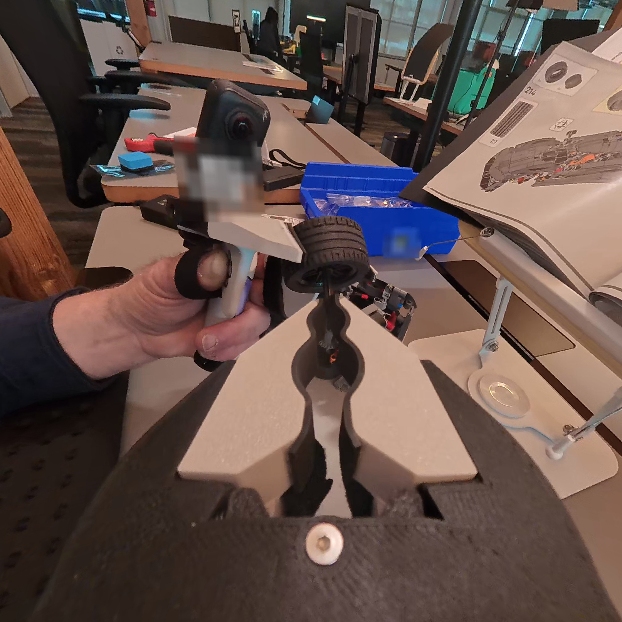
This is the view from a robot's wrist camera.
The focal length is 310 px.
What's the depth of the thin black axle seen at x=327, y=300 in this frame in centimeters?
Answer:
about 13.0 centimeters
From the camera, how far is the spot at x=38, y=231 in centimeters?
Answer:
about 63.7 centimeters
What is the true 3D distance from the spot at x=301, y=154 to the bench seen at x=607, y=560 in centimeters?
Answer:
about 101.2 centimeters
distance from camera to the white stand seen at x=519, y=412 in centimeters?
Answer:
about 34.2 centimeters
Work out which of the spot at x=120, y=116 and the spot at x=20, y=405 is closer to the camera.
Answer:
the spot at x=20, y=405
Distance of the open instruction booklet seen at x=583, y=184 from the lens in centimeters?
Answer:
about 25.4 centimeters
